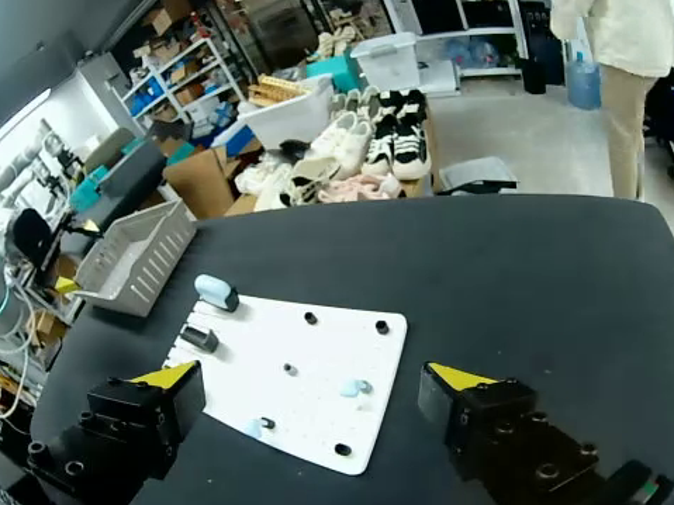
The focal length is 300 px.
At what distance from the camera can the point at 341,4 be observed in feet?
11.913

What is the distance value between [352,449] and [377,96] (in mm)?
1198

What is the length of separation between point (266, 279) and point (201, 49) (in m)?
3.783

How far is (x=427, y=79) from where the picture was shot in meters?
1.249

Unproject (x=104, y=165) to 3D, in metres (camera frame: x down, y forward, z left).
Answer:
(-1.053, 2.586, 2.689)

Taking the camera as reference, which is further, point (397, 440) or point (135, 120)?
point (135, 120)

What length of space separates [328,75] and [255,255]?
111.2cm

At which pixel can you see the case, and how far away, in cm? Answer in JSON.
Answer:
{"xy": [215, 290], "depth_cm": 33.1}

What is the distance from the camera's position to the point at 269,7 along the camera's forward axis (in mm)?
2872

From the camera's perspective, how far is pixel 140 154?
1230mm

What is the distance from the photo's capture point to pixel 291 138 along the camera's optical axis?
1241 mm

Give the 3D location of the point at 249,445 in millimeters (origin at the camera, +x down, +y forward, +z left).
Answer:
(195, 244, 84)

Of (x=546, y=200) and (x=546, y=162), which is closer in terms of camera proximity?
(x=546, y=200)

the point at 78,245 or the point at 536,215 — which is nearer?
the point at 536,215

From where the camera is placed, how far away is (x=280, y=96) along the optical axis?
3.980 feet

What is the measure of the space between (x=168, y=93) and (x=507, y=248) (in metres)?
4.430

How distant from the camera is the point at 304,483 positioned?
0.205m

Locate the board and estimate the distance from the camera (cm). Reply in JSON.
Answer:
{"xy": [321, 341], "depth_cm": 29.6}

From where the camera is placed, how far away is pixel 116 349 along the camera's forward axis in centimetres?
41.3
